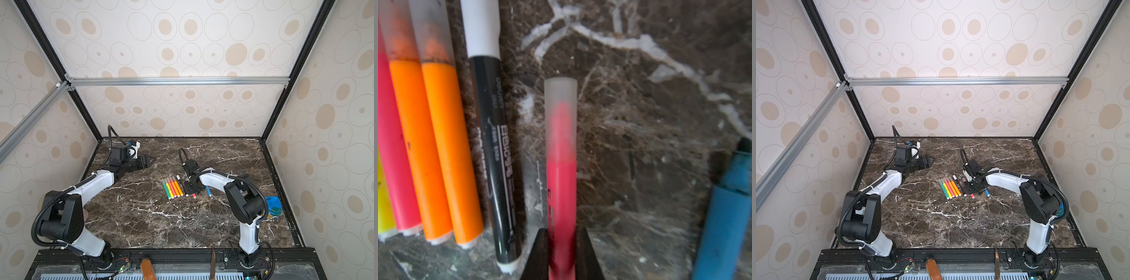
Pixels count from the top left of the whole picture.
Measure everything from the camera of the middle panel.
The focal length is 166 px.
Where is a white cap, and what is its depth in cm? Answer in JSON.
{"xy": [480, 23], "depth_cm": 7.9}
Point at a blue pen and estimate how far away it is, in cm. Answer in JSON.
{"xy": [725, 221], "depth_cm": 8.7}
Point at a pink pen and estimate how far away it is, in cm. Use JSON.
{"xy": [561, 180], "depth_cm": 8.0}
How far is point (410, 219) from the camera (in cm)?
9.9
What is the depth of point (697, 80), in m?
0.09
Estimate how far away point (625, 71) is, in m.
0.09
